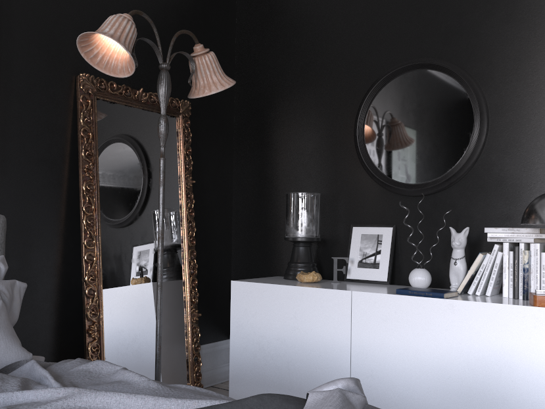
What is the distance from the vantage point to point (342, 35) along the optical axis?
4.33 metres

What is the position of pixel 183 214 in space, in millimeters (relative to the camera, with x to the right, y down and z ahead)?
(-646, 74, 4223)

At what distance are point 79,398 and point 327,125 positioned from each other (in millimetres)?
3067

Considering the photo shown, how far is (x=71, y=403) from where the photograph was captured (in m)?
1.70

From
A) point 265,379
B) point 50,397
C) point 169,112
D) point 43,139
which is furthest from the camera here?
point 169,112

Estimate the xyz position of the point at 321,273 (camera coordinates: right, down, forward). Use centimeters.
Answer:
(36, 51, 434)

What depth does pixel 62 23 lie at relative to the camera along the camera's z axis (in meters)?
3.54

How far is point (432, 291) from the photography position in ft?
10.6

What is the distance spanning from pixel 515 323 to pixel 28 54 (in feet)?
9.95

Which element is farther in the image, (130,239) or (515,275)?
(130,239)

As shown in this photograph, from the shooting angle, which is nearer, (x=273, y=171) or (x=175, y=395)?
(x=175, y=395)

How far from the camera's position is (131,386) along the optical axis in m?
1.96

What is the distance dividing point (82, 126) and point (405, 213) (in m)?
2.18

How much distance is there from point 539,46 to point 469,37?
430 millimetres

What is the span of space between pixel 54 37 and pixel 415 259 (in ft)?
8.81

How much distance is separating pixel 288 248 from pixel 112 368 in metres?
2.43

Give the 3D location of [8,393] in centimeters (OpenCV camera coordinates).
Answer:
(-81, 58, 176)

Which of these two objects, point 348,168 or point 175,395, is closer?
point 175,395

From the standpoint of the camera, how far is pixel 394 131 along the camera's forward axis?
13.2ft

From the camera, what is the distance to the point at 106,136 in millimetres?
3736

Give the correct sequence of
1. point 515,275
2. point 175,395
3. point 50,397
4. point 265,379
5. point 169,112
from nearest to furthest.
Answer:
point 50,397 → point 175,395 → point 515,275 → point 265,379 → point 169,112

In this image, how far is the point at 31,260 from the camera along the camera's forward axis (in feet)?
11.0

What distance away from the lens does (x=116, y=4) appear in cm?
389
